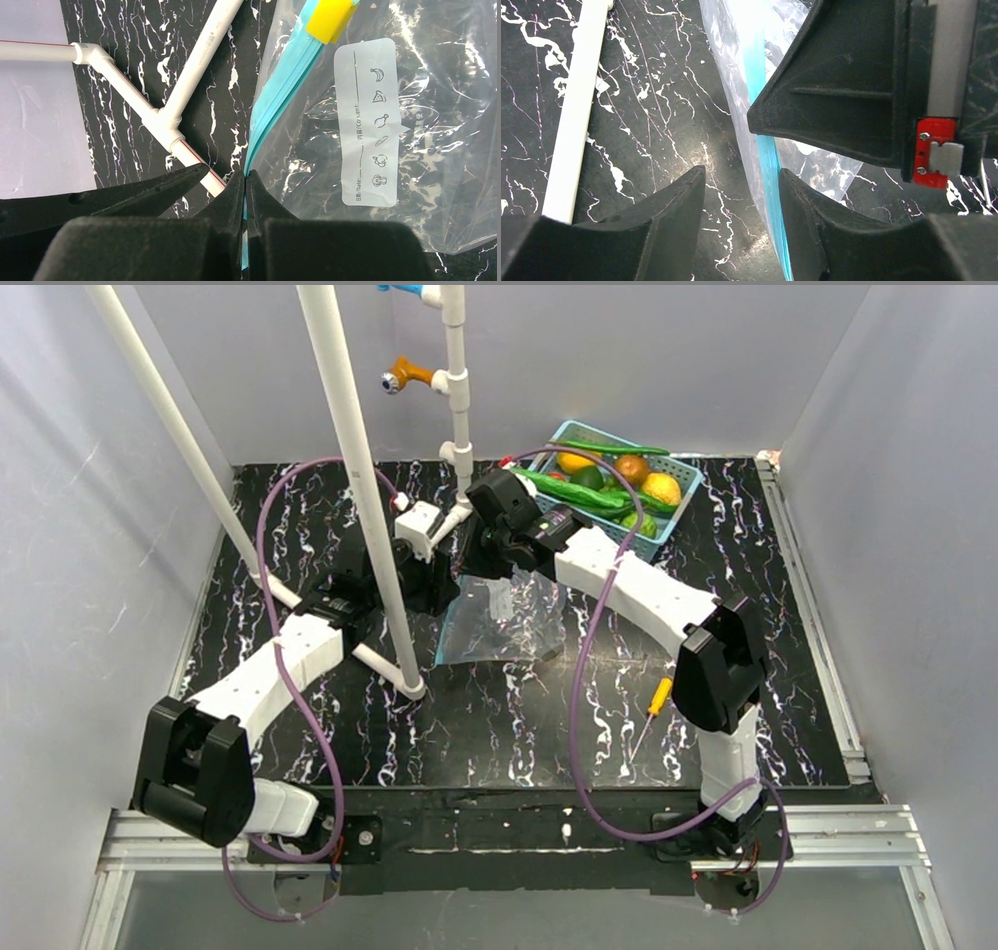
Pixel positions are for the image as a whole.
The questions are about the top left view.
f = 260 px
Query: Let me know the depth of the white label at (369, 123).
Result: Approx. 25.5 cm.
